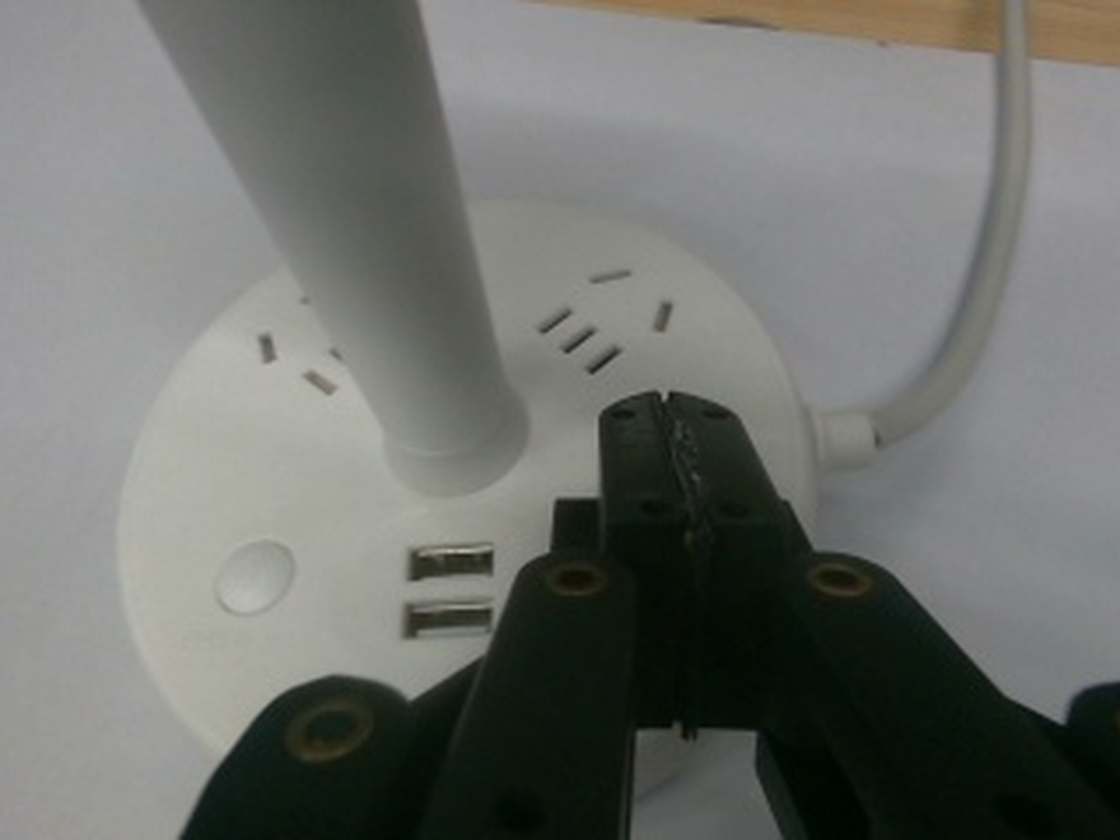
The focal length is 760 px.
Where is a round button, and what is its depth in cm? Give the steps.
Position in the image: (257, 575)
Opposite edges: (224, 608), (285, 547)
Span in the image = sqrt((285 - 224)^2 + (608 - 547)^2) = 86 px
Actual span ≈ 1.2 cm
Distance = focal length * actual span / span in the image = 760 * 1.2 / 86 = 10.6 cm
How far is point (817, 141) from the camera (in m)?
0.205
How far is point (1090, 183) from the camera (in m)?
0.189
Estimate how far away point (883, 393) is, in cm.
16.2
